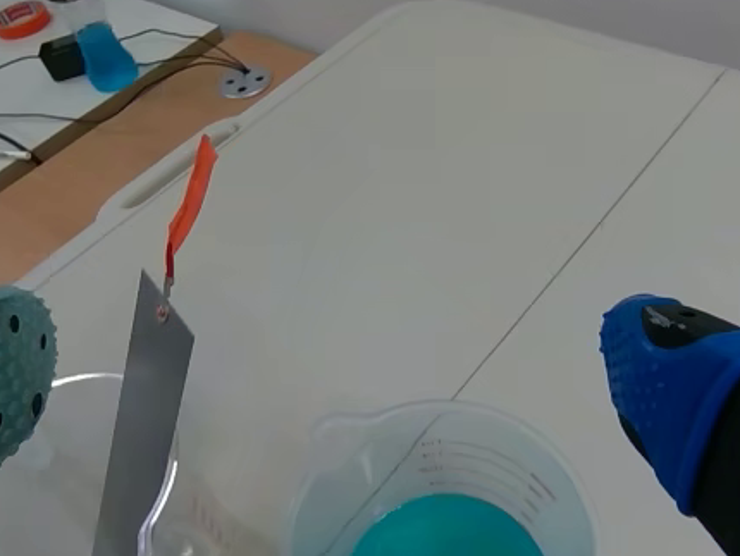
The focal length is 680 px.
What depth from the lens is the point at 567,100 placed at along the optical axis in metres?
0.46

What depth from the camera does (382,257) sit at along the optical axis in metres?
0.40

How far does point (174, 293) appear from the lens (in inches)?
15.65

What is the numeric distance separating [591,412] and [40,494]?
0.27 meters

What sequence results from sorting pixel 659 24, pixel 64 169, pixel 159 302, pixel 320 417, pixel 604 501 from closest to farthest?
pixel 159 302
pixel 604 501
pixel 320 417
pixel 659 24
pixel 64 169

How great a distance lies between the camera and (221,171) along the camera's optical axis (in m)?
0.46

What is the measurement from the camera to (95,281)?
0.41 meters

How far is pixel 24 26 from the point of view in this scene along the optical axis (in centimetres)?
111.3

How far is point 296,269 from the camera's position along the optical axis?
399 millimetres

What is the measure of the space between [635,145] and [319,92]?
8.96 inches

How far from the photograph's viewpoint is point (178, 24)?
105.1 cm

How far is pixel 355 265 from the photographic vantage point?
393 millimetres

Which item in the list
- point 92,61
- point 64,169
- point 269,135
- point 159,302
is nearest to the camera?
point 159,302

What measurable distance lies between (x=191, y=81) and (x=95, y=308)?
2.114 feet

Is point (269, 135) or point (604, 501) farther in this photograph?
point (269, 135)

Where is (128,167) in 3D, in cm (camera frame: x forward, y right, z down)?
(85.3, -30.2, -13.7)

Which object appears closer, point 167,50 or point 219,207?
point 219,207

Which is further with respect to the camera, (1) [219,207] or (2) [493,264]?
(1) [219,207]

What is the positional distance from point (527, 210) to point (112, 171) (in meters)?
0.62

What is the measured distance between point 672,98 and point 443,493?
32.3cm

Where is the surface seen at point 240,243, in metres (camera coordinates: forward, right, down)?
(0.417, -0.079, -0.021)

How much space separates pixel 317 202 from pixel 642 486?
25.2 centimetres

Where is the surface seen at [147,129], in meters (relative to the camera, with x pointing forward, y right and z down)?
(0.902, -0.294, -0.195)
